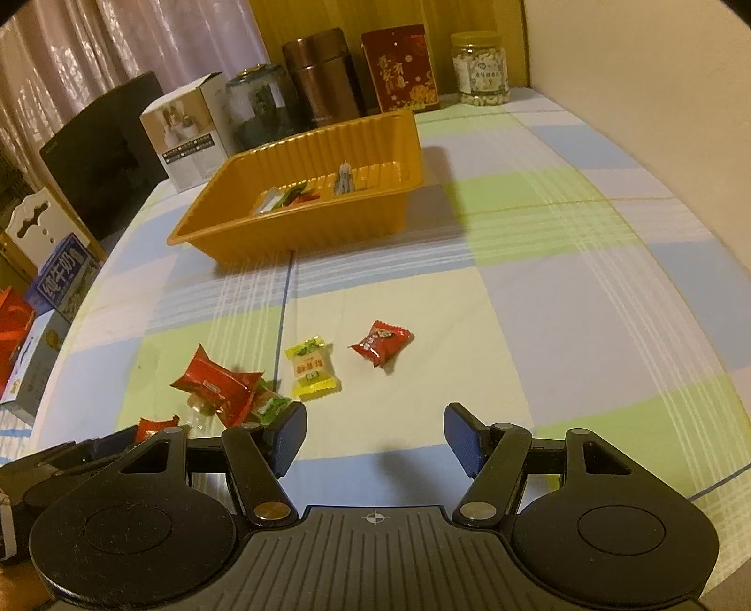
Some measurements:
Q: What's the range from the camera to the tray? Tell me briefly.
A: Looking through the camera, the tray is about 31.8 cm away.
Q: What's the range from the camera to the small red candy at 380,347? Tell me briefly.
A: Looking through the camera, the small red candy at 380,347 is about 24.1 cm away.
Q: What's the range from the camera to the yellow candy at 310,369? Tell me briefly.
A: Looking through the camera, the yellow candy at 310,369 is about 24.7 cm away.
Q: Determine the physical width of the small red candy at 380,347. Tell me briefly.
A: Width-wise, the small red candy at 380,347 comes in at 2.6 cm.
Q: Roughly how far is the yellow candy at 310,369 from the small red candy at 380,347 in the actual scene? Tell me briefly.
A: Straight-line distance, the yellow candy at 310,369 to the small red candy at 380,347: 5.4 cm.
